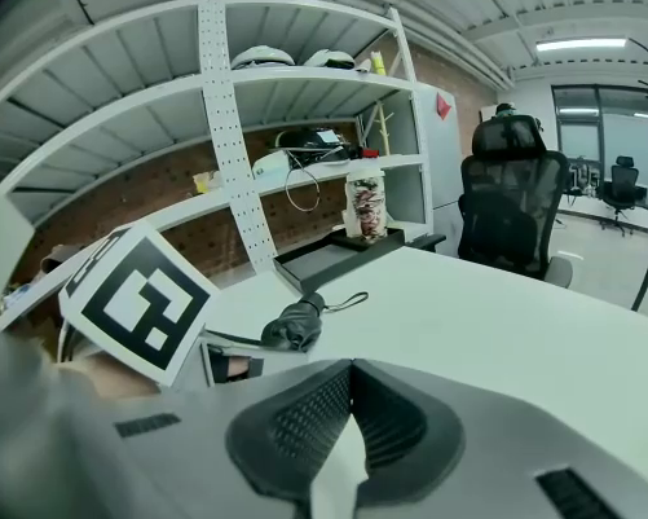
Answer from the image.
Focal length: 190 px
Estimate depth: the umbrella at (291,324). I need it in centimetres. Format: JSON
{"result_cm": 22.8}
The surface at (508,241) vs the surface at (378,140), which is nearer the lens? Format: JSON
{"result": "surface at (508,241)"}
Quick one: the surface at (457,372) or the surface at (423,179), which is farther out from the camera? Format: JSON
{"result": "surface at (423,179)"}
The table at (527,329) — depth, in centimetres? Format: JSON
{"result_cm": 15.1}
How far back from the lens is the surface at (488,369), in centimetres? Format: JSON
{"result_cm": 13.8}
